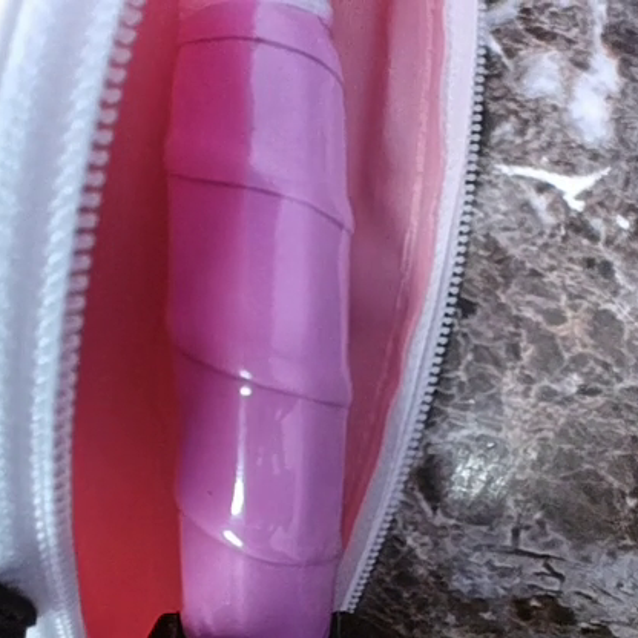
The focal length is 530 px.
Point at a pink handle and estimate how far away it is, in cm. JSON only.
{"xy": [256, 146], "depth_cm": 6.2}
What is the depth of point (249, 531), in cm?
7.0
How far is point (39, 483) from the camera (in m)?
0.05
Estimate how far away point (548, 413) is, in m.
0.07
